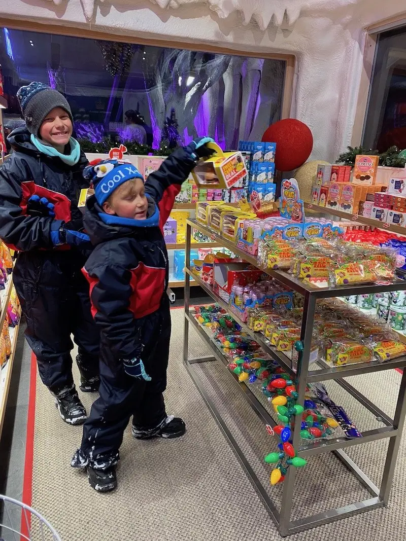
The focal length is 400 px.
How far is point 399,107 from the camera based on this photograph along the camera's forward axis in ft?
11.9

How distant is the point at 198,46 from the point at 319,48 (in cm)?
119

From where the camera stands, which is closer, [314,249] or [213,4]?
[314,249]

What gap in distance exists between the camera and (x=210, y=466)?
2.00 m

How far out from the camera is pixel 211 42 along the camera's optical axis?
3.73 metres

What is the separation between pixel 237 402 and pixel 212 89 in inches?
127

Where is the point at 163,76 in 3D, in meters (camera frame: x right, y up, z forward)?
(-0.40, 1.96, 4.00)

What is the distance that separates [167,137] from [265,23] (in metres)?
1.38

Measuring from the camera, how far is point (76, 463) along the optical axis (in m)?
1.90

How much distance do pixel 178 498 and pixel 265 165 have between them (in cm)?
292

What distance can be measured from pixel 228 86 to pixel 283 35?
0.72 meters

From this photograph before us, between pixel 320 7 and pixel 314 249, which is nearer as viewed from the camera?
pixel 314 249

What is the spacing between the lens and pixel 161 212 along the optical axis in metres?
1.95

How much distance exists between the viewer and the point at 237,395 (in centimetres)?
255

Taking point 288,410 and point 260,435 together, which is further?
point 260,435

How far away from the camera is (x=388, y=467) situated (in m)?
1.77

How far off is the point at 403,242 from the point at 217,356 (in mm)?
1937

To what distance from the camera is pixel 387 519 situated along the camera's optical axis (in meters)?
1.75

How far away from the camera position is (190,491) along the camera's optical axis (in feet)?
6.09

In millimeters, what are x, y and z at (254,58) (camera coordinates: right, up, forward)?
(543, 2237, 4176)

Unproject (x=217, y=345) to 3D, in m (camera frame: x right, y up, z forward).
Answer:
(0.09, -0.44, 2.33)

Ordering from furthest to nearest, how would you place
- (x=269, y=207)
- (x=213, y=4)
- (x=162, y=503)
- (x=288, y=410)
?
(x=213, y=4) > (x=269, y=207) > (x=162, y=503) > (x=288, y=410)

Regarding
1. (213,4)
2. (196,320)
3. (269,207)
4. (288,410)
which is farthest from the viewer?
(213,4)
